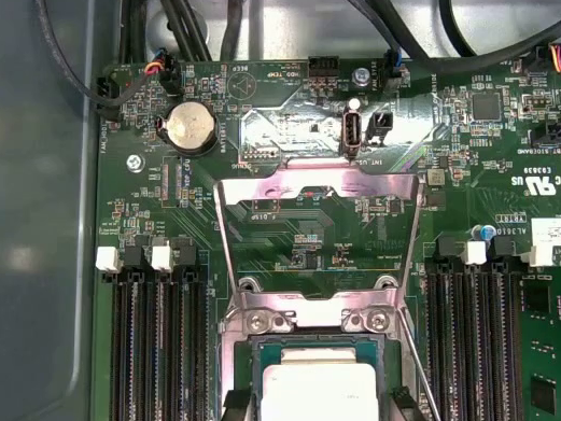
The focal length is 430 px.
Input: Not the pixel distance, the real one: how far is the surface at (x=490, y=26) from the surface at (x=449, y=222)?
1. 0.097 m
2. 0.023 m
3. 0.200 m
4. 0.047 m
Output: 1
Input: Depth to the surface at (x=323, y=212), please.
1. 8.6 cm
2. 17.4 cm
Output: 2
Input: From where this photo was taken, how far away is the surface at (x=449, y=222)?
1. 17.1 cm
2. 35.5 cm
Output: 1
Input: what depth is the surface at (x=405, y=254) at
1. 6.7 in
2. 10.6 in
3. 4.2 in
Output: 1
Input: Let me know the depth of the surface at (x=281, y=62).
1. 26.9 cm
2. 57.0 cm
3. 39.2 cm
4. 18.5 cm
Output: 4
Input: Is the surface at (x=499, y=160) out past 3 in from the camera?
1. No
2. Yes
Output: 2
